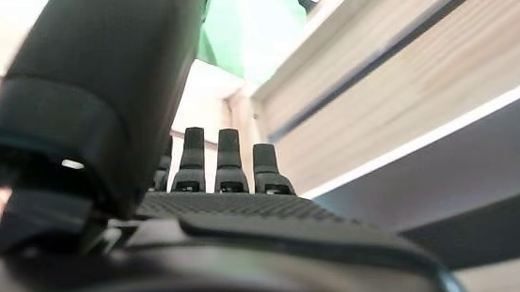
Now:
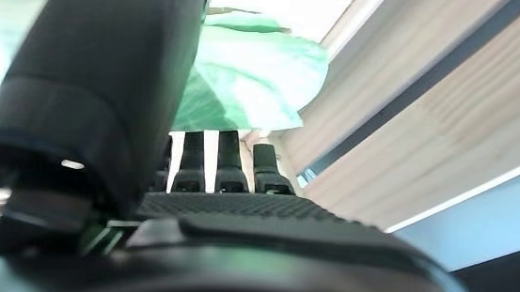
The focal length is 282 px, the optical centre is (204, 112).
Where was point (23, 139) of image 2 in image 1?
on the gripper
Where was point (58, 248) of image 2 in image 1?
on the gripper
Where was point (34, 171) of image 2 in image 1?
on the gripper
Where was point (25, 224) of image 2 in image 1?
on the gripper
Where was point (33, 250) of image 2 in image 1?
on the gripper
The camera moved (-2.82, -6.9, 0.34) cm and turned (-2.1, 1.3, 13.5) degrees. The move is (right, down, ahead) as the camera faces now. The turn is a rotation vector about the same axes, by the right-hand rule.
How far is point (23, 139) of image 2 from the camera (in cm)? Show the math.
In image 1: it moves with the camera, so can't triangulate
Depth by eye ≈ 4.9 cm
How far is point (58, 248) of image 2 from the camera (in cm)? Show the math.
In image 1: it moves with the camera, so can't triangulate
Depth by eye ≈ 5.0 cm
